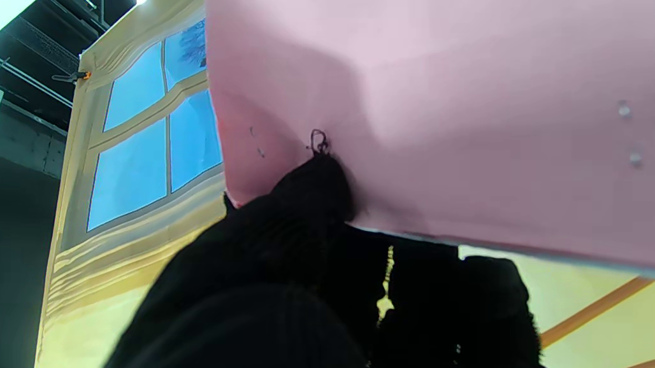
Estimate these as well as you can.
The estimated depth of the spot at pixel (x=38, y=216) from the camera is 2.2 meters.
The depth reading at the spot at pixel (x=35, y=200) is 2.2 meters.
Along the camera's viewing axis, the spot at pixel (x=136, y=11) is 1.0 meters out.
